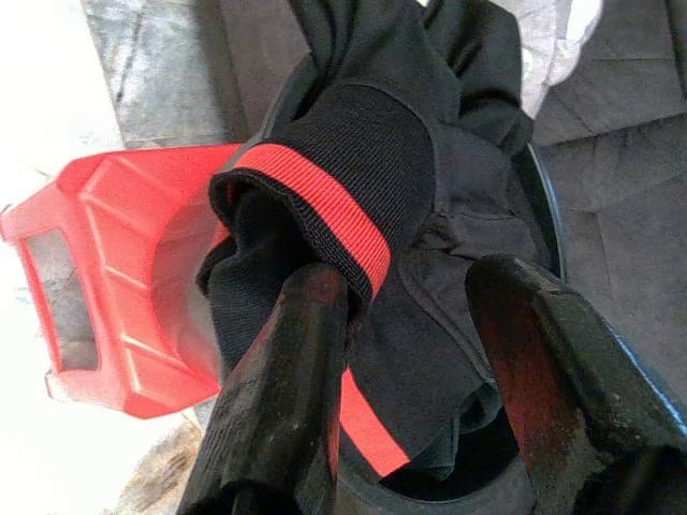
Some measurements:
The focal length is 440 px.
The range from the camera to the surface at (444, 471) is 26.8 cm.
As the crow flies, the surface at (351, 130) to the surface at (66, 123) is 85.9 cm.
Of the surface at (351, 130) and the surface at (66, 123), the one farther from the camera is the surface at (66, 123).
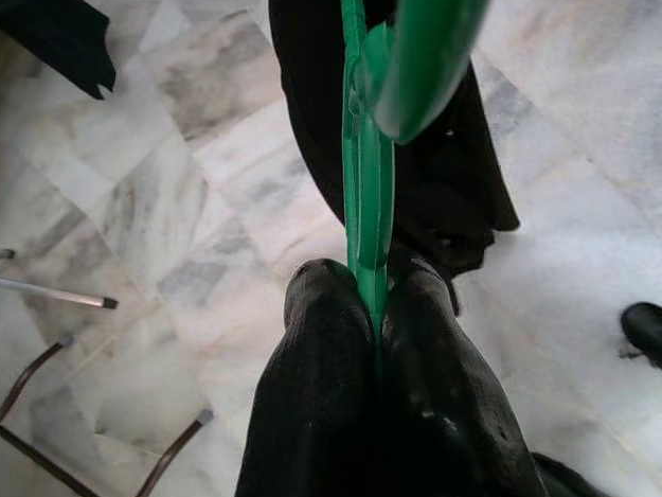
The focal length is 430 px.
The range from the camera to the surface at (598, 38) is 77.1 cm.
As the crow flies, the surface at (582, 455) to the surface at (189, 294) is 78.5 cm.
Of the surface at (40, 258) and the surface at (119, 360), the one farther from the camera is the surface at (40, 258).
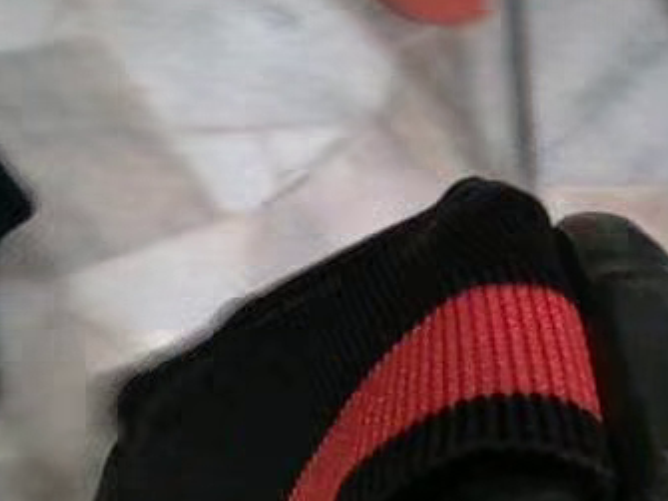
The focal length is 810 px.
The range from the camera to the surface at (26, 2) is 87.4 cm.
As the crow flies, the surface at (26, 2) to the surface at (70, 206) is 23.0 cm.
